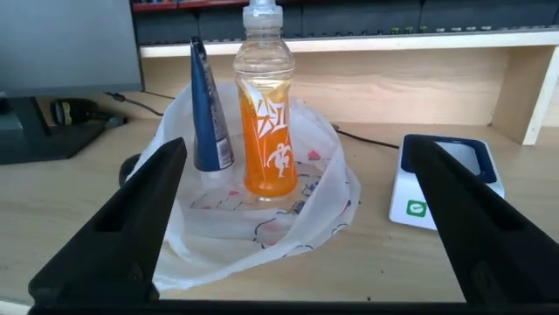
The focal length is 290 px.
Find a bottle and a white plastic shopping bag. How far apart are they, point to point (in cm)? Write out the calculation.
Bottle: at (265, 62), depth: about 28.8 cm
White plastic shopping bag: at (225, 237), depth: about 30.1 cm
Offset across the image: about 18.4 cm
Depth offset = 30.1 - 28.8 = 1.3 cm
Distance = sqrt(offset across the image^2 + depth offset^2) = sqrt(18.4^2 + 1.3^2) = 18.4 cm
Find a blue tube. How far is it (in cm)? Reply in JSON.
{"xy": [214, 157], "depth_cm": 38.9}
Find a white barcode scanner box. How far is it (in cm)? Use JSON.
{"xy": [410, 213], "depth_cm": 30.7}
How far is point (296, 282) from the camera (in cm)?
26.0
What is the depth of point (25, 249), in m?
0.325
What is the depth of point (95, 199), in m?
0.408
